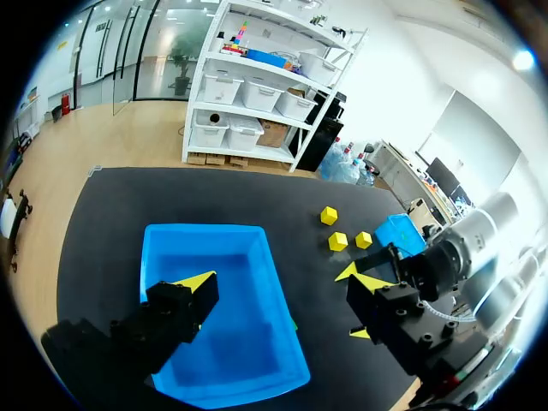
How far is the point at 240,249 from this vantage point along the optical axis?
0.28m

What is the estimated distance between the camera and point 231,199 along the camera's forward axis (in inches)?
14.66

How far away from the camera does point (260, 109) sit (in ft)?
4.25

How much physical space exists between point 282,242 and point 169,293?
0.951 ft

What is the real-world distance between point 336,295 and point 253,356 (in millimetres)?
194

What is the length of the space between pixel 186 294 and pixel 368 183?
2.11 metres

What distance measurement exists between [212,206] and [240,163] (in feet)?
4.49

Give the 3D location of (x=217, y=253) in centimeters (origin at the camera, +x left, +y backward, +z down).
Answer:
(10.3, -27.1, 7.0)

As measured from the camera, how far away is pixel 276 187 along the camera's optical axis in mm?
461

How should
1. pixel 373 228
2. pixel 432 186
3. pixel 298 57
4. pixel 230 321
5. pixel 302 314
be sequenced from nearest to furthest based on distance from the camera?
pixel 230 321 < pixel 302 314 < pixel 373 228 < pixel 298 57 < pixel 432 186

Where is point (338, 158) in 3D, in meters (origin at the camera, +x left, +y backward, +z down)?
(-0.630, -1.898, -0.565)

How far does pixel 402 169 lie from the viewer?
2.79 m

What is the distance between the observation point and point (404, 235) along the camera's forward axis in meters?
0.54

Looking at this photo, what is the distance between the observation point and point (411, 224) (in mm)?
519

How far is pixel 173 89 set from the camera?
6.548 ft

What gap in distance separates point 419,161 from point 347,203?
3443mm

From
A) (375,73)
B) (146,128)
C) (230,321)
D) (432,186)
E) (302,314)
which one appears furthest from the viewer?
(432,186)

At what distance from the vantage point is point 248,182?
1.407 feet

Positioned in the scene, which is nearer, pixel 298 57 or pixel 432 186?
pixel 298 57

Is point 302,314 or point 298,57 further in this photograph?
point 298,57

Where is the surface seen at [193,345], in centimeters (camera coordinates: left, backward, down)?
(11.9, -16.9, 18.3)

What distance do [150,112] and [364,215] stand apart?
270.7 centimetres

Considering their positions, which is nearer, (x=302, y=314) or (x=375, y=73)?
(x=302, y=314)
